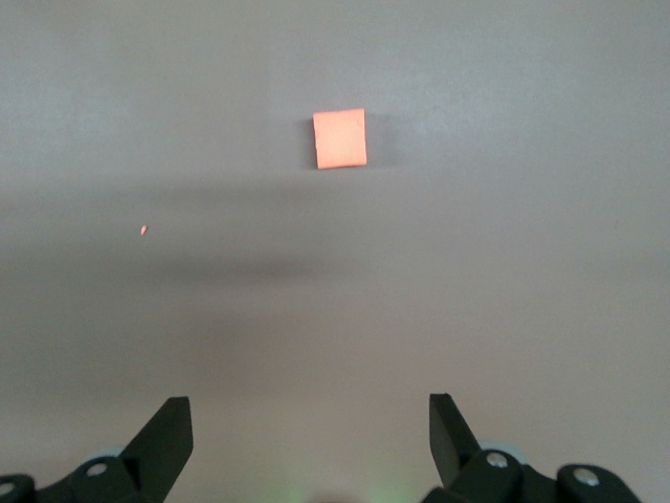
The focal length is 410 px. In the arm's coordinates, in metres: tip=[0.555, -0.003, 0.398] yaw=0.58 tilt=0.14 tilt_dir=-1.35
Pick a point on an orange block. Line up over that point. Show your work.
Orange block: at (338, 130)
Where the gripper would land: (341, 222)
Gap right in the picture ≈ 0.000 m
Gap up in the picture ≈ 0.120 m
Picture right, in the arm's axes = (cos(yaw), sin(yaw)) = (cos(0.58), sin(0.58)) = (0.836, 0.548)
Picture up, in the arm's axes = (-sin(yaw), cos(yaw)) = (-0.548, 0.836)
Move = gap right × picture right + gap up × picture up = 0.000 × (0.836, 0.548) + 0.120 × (-0.548, 0.836) = (-0.066, 0.100) m
New position = tip + move = (0.555, -0.003) + (-0.066, 0.100) = (0.489, 0.097) m
Length of the move = √((-0.066)² + 0.100²) = 0.120 m
Lined up already (within 0.02 m)? 0.120 ≥ 0.02, so no
